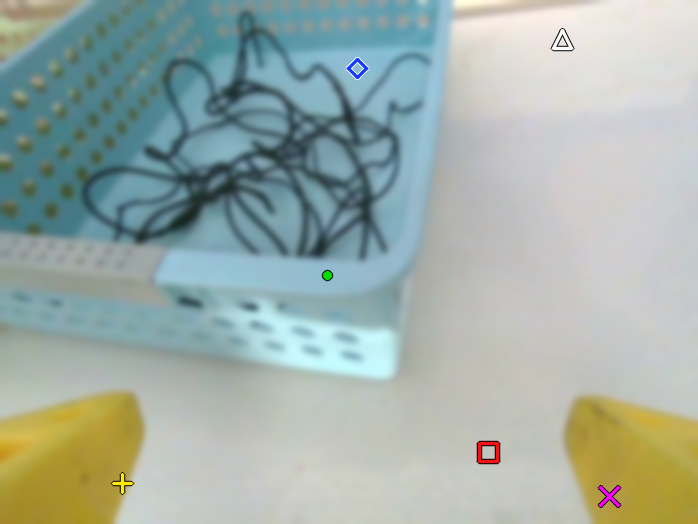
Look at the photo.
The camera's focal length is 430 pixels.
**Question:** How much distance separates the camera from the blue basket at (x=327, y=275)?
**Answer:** 100 mm

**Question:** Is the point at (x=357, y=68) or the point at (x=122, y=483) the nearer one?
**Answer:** the point at (x=122, y=483)

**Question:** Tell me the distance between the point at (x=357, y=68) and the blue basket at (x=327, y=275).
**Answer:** 262 mm

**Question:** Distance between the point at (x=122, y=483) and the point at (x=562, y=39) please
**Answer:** 373 mm

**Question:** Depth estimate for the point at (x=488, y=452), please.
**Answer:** 147 mm

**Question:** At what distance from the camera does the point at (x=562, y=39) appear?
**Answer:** 315 mm

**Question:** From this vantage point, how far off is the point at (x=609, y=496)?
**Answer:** 80 mm

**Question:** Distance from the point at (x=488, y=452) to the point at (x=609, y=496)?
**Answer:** 71 mm

